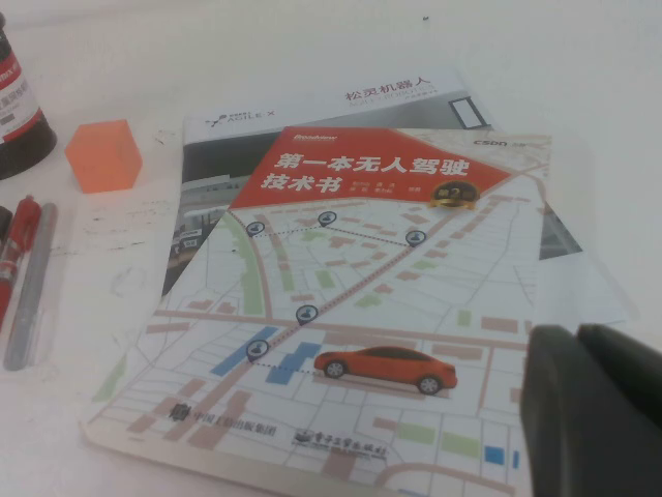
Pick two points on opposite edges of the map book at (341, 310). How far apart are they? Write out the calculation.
Real span ≈ 17.7 cm
Edge pixels: (164, 299), (530, 322)
Span in pixels = √((530 − 164)² + (322 − 299)²) = 367 px
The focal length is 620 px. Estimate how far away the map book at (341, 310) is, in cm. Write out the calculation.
Distance from the camera = focal length × real span / span in pixels = 620 × 17.7 / 367 = 29.9 cm
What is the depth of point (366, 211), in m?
0.348
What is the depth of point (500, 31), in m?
0.541
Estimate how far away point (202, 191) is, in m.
0.419
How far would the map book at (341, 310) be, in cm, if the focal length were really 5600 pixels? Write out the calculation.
Distance from the camera = focal length × real span / span in pixels = 5600 × 17.7 / 367 = 270.1 cm
